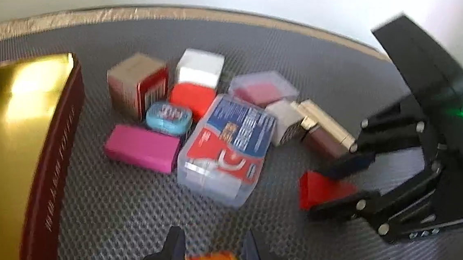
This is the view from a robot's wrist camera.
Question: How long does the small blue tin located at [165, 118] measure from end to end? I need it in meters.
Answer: Roughly 0.043 meters at its longest.

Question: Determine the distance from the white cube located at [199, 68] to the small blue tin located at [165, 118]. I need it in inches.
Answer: Best guess: 3.1 inches.

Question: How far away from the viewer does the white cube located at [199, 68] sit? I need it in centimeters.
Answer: Roughly 26.2 centimeters from the viewpoint.

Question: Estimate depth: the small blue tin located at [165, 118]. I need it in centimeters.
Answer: Close to 22.4 centimeters.

